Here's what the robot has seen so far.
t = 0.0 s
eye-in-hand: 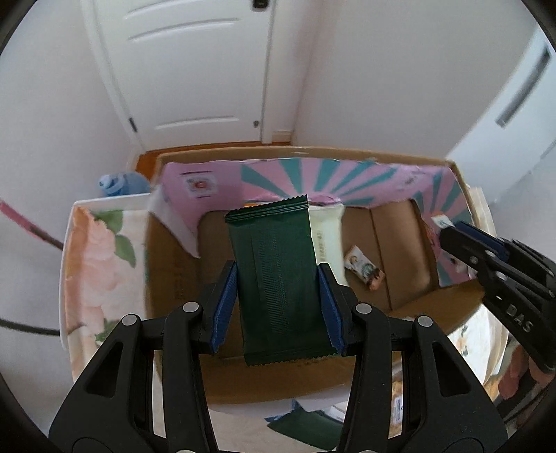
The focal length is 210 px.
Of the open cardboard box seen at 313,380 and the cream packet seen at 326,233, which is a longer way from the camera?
the cream packet
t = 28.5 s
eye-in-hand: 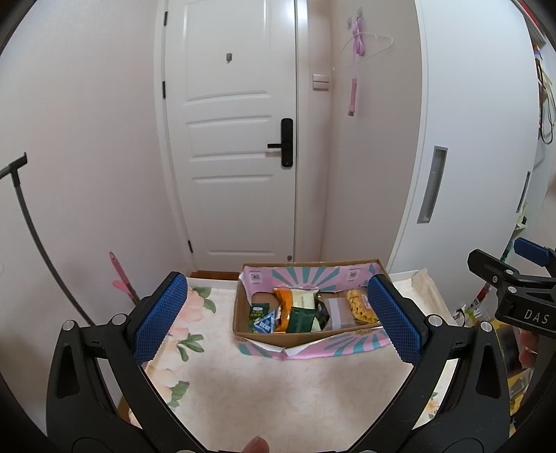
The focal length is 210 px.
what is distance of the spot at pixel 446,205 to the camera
17.2 inches
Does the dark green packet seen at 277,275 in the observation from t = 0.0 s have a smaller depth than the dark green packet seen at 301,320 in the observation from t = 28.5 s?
yep
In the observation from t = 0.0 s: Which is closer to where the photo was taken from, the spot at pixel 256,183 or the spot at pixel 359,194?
the spot at pixel 256,183
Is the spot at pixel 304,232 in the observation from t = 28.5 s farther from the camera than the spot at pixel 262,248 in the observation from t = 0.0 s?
yep
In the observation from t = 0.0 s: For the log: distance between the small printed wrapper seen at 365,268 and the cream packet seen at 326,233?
3.2 inches
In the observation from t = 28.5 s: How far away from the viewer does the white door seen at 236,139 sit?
44.0 inches
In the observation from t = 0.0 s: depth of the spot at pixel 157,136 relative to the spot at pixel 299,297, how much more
37.6 inches
